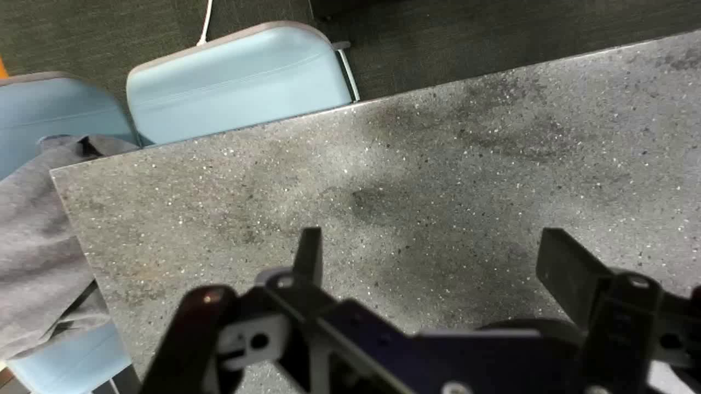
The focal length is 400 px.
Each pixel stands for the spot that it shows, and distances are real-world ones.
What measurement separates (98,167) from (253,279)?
0.19 m

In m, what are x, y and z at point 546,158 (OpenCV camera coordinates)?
(0.178, -0.037, 0.372)

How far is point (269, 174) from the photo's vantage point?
0.39 metres

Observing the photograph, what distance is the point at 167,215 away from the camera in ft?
1.34

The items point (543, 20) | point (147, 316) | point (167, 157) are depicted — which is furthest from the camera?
point (543, 20)

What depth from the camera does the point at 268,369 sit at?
0.45 m

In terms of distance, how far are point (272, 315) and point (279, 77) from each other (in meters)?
0.75

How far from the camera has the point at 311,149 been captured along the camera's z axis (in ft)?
1.24

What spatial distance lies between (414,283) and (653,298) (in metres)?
0.31

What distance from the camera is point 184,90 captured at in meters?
0.81

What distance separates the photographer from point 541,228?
1.293ft

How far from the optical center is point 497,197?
38.4cm

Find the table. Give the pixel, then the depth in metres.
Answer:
[438,153], 0.373 metres

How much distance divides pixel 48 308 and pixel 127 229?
0.759 feet

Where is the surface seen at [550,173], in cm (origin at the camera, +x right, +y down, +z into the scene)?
(18.4, -2.3, 37.7)

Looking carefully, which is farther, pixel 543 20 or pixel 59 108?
pixel 543 20

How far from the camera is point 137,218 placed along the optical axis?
1.351 feet

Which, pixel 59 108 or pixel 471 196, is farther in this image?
pixel 59 108
